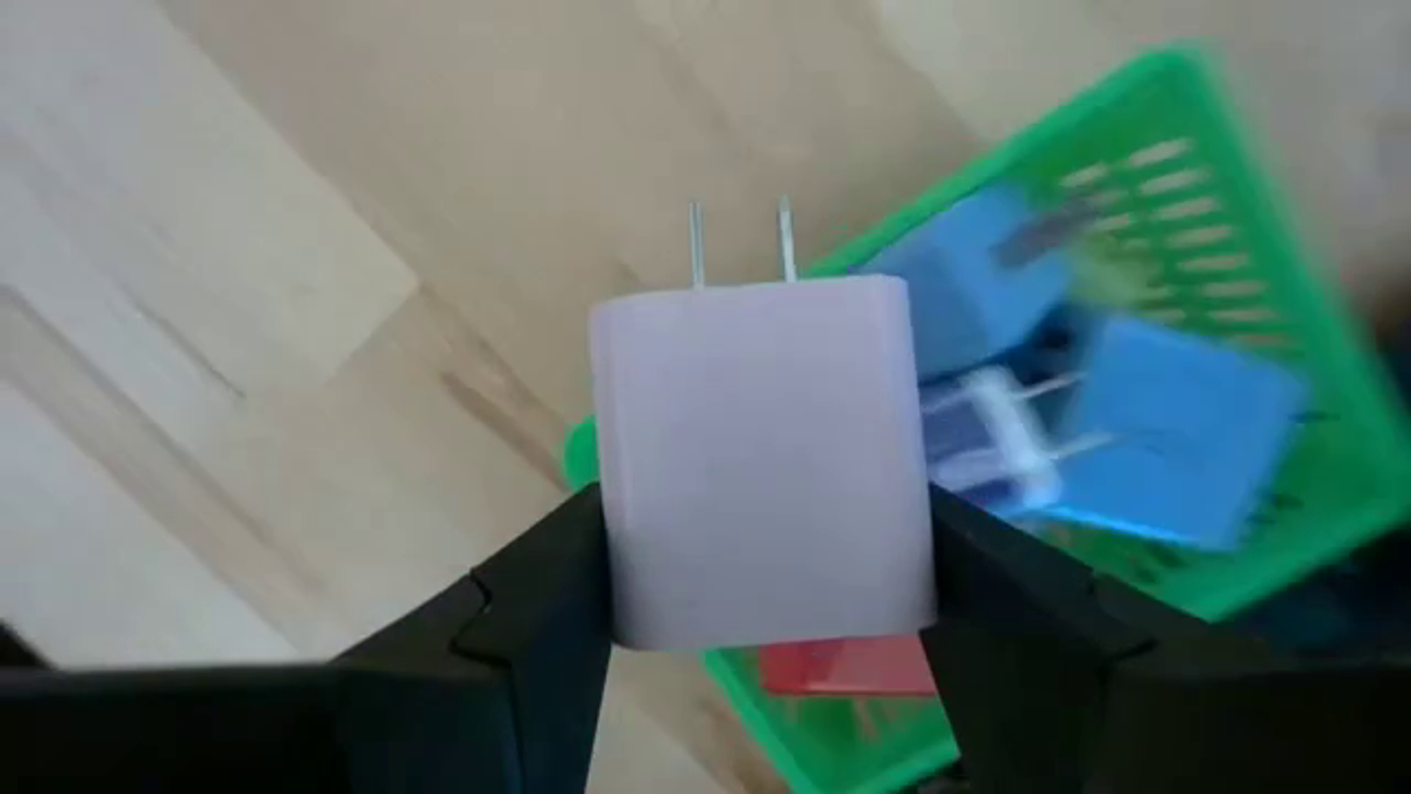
**Would the horizontal pixel coordinate of the centre be larger than that of the green basket @ column 1147, row 199?
A: no B: yes**
A: no

**Would the green basket @ column 1147, row 199 sit on the left once the photo is rotated through 180 degrees?
A: no B: yes**
B: yes

